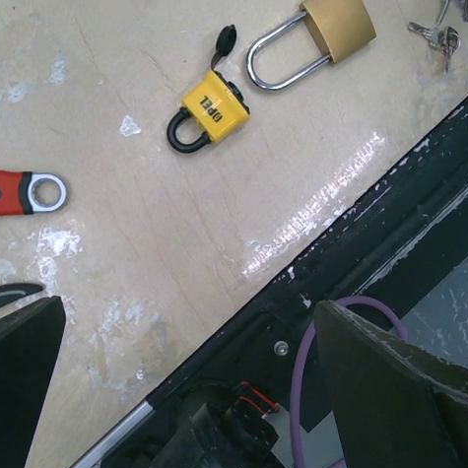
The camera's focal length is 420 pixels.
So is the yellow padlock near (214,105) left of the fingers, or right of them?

right

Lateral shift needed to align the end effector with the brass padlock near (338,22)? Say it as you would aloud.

five inches right

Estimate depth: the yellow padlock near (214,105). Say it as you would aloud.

thirteen inches

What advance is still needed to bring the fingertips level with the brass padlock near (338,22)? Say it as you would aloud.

eleven inches

